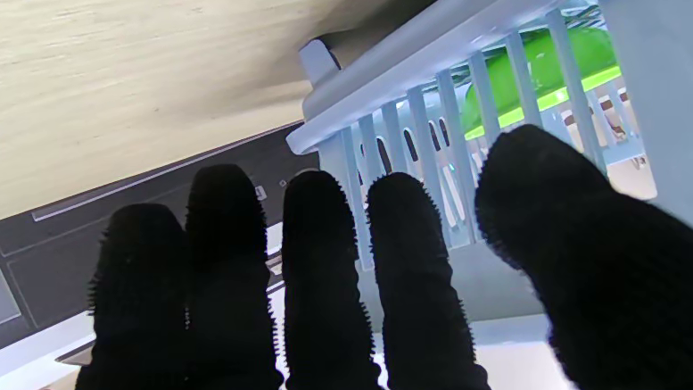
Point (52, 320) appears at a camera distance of 463 mm.
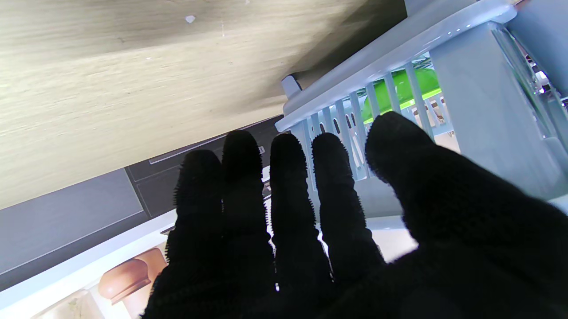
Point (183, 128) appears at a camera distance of 368 mm.
